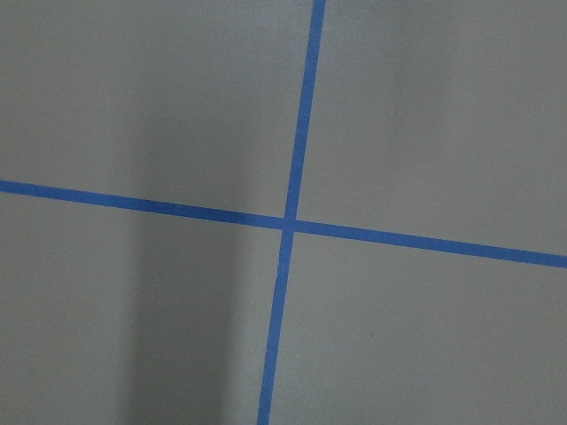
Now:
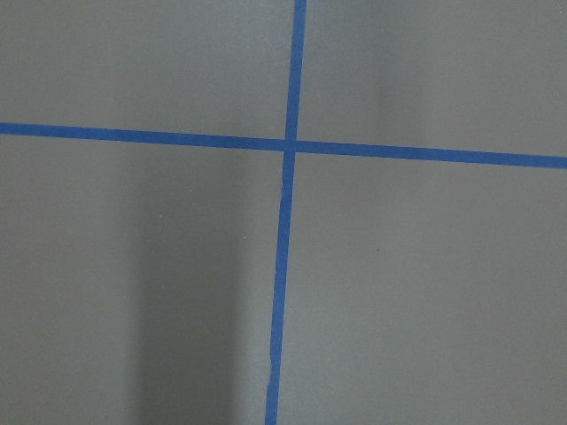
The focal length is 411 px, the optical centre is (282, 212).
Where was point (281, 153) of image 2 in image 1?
[279, 231]
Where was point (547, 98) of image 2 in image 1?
[555, 195]
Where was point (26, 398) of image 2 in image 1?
out of view
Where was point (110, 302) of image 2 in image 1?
[98, 367]
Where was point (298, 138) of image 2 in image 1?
[297, 218]
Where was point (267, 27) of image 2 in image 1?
[274, 101]
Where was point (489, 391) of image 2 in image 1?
out of view
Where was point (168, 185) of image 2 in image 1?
[163, 256]
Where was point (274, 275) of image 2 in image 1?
[264, 353]
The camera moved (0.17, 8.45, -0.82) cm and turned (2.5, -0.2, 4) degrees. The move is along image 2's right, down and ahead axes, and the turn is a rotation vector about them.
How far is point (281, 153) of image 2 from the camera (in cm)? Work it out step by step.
In image 1: (279, 231)
Lens distortion: small
With the camera's turn undone = (279, 231) rotated by (-2.5, 0.2, -4) degrees = (282, 249)
Disparity in y = 249 - 153 = 96 px
Pixels from centre = 249 - 212 = 37 px
Depth = (focal length · move down - pixels from centre · move ahead) / disparity = (411 · 8.45 - 37 · (-0.82)) / 96 = (3472.95 - (-30.34)) / 96 = 3503.29 / 96 = 36.5 cm
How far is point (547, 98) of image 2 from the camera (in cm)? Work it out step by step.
In image 1: (555, 195)
Lens distortion: small
With the camera's turn undone = (555, 195) rotated by (-2.5, 0.2, -4) degrees = (555, 194)
Disparity in y = 194 - 98 = 96 px
Pixels from centre = 194 - 212 = -18 px
Depth = (focal length · move down - pixels from centre · move ahead) / disparity = (411 · 8.45 - (-18) · (-0.82)) / 96 = (3472.95 - 14.76) / 96 = 3458.19 / 96 = 36.0 cm
